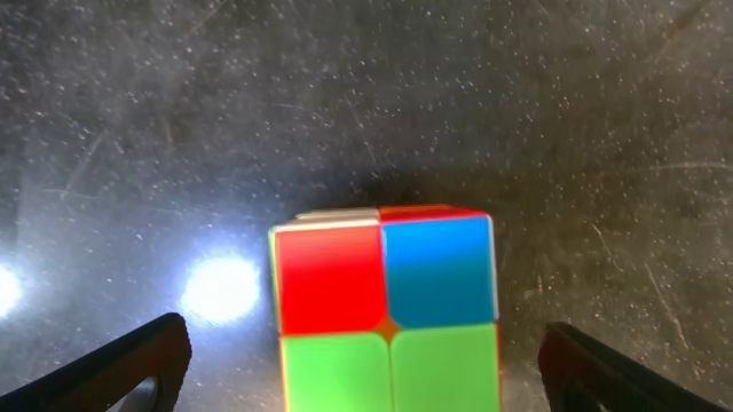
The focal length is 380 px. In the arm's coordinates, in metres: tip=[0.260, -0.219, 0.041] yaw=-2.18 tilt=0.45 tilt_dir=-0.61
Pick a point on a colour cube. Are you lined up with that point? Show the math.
Colour cube: at (384, 309)
Where the gripper would land: (365, 324)
Gap right in the image ≈ 0.004 m
Gap up in the image ≈ 0.009 m
Image right, in the arm's axes = (cos(yaw), sin(yaw)) = (cos(-2.18), sin(-2.18)) = (-0.572, -0.820)
Image up, in the arm's axes = (-sin(yaw), cos(yaw)) = (0.820, -0.572)
Move = gap right × image right + gap up × image up = 0.004 × (-0.572, -0.820) + 0.009 × (0.820, -0.572) = (0.005, -0.008) m
Target = tip + move = (0.260, -0.219) + (0.005, -0.008) = (0.265, -0.227) m
Length of the move = √(0.005² + (-0.008)²) = 0.009 m
Lined up (within 0.02 m)? 0.009 < 0.02, so yes
